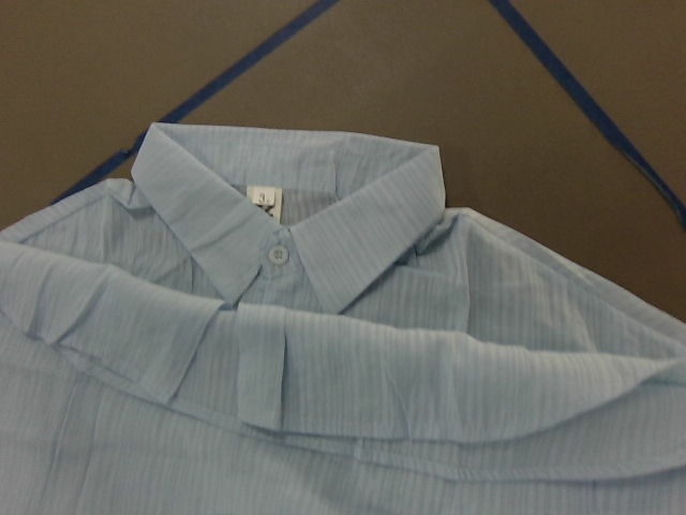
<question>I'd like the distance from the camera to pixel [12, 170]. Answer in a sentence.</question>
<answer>It's roughly 36.5 cm from the lens.</answer>
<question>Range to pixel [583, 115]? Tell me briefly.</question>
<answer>Depth: 30.8 cm.</answer>
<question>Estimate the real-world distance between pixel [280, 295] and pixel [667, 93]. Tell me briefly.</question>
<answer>About 27.0 cm apart.</answer>
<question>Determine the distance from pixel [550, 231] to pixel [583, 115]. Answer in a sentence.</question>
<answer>The distance is about 7.6 cm.</answer>
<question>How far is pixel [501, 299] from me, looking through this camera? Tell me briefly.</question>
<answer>30.0 cm or so.</answer>
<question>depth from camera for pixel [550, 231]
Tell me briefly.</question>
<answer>About 30.1 cm from the camera.</answer>
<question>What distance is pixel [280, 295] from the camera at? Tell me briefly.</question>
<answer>Roughly 32.0 cm from the viewpoint.</answer>
